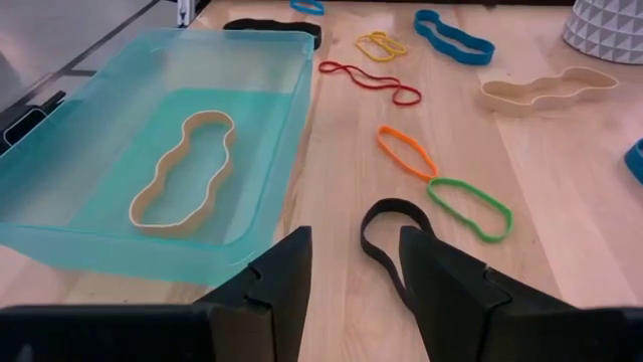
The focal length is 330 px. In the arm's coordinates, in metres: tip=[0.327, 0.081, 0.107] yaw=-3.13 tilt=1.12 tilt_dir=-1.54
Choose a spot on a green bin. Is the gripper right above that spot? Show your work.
Green bin: pixel (151, 150)
Going straight down, the gripper lands at: (350, 349)
Gap right in the image ≈ -0.183 m
Gap up in the image ≈ 0.178 m
Image right, in the arm's axes = (cos(yaw), sin(yaw)) = (cos(-3.13), sin(-3.13)) = (-1.000, -0.012)
Image up, in the arm's axes = (-sin(yaw), cos(yaw)) = (0.012, -1.000)
Move = gap right * image right + gap up * image up = -0.183 * (-1.000, -0.012) + 0.178 * (0.012, -1.000) = (0.185, -0.176) m
Goal = tip + move = (0.327, 0.081) + (0.185, -0.176) = (0.512, -0.095) m
Length of the move = sqrt(0.185^2 + (-0.176)^2) = 0.255 m
Lined up (within 0.02 m)? 0.255 >= 0.02, so no
